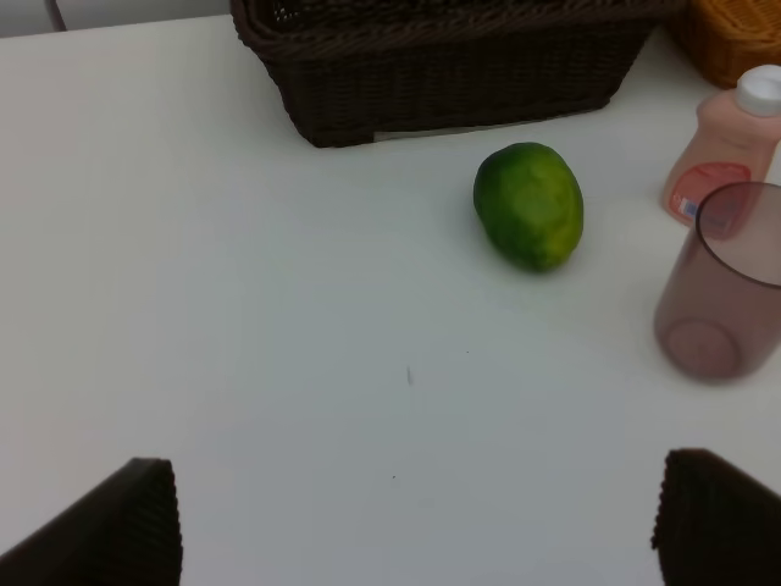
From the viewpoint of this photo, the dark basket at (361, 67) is 47.0 centimetres away.
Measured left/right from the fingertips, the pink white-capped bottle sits 19.3 centimetres to the right.
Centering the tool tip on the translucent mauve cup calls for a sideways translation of 16.3 centimetres to the right.
